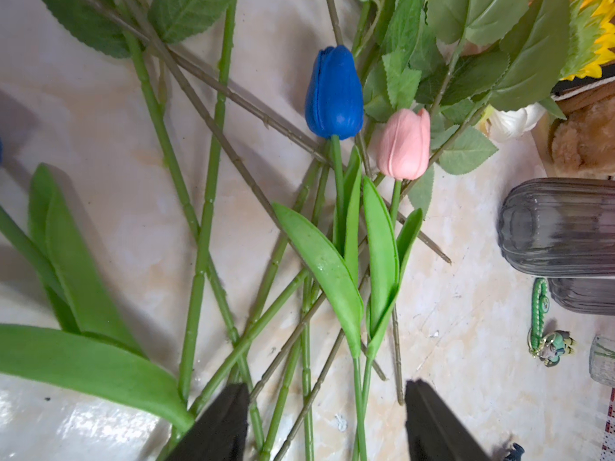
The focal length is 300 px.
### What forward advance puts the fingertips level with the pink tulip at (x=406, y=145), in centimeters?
Estimated 12.6 cm.

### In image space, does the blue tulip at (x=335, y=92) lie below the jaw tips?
No.

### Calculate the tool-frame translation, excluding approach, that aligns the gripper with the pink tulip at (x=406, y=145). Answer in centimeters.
The gripper should go 5.0 cm to the right and 4.8 cm up.

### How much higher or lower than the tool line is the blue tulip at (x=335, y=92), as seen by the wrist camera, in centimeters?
Looks like 7.7 cm up.

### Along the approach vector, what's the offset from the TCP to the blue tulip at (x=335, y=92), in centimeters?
The blue tulip at (x=335, y=92): 10.7 cm.

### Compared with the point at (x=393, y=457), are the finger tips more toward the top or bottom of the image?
The finger tips are closer to the top edge than the point at (x=393, y=457).

